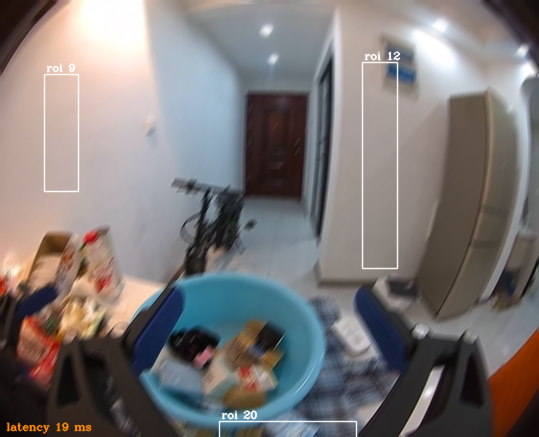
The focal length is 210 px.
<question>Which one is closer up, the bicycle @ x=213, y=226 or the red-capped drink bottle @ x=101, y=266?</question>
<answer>the red-capped drink bottle</answer>
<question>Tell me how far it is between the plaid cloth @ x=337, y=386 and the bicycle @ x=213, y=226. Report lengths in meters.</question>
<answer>1.48 metres</answer>
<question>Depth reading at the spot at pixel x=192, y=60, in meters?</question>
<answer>1.34 metres</answer>
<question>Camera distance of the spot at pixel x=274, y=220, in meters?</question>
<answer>3.09 metres</answer>
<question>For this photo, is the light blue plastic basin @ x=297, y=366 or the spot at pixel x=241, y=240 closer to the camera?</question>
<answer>the light blue plastic basin @ x=297, y=366</answer>
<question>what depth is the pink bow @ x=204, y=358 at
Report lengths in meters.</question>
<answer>0.25 metres</answer>
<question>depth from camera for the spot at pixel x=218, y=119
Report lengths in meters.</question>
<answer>2.29 metres</answer>
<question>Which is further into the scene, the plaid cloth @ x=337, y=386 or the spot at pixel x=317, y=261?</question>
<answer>the spot at pixel x=317, y=261</answer>
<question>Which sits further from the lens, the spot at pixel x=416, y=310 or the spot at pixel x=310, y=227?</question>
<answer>the spot at pixel x=310, y=227</answer>
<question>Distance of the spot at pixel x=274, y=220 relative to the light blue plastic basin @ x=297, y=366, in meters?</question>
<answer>2.84 metres</answer>
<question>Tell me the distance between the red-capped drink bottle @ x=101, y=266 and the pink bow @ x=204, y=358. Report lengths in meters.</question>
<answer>0.37 metres</answer>
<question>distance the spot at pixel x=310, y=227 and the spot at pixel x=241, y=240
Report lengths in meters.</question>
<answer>1.04 metres</answer>
